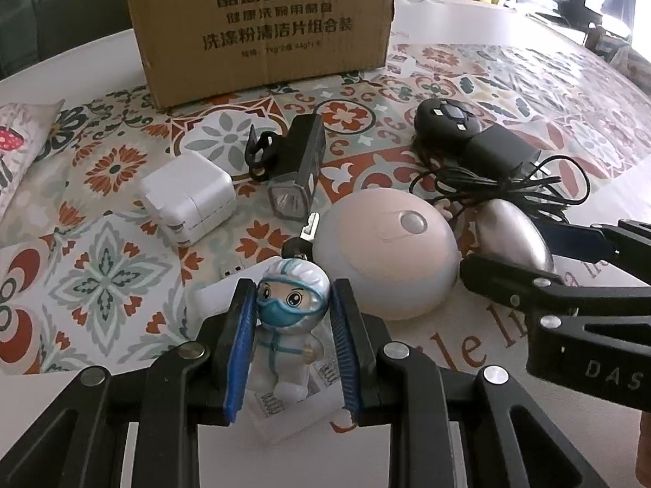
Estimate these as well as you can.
Query: If crop_x is updated from the masked figurine's center x to the white charger cube at (x=189, y=195)'s center x, does the crop move toward the left or right?
Result: Left
Query: If the photo were rotated 180 degrees, would the masked figurine be to the right or left of the white charger cube at (x=189, y=195)?
Result: Left
Query: Which of the white charger cube at (x=189, y=195) or the masked figurine could a straight wire from the camera reach using the shorter length?
Result: The masked figurine
Query: To bring the camera into contact with one of the masked figurine or the white charger cube at (x=189, y=195), which needs less travel?
Result: The masked figurine
